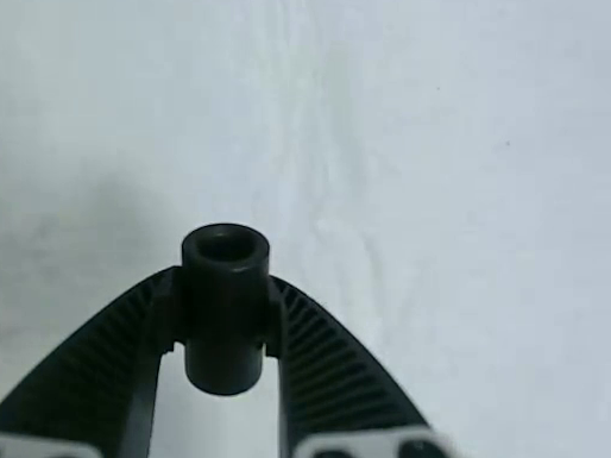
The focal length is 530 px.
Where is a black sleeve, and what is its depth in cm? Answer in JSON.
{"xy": [225, 271], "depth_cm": 12.0}
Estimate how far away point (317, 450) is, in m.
0.076
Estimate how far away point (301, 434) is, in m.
0.083
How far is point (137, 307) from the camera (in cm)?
11.8
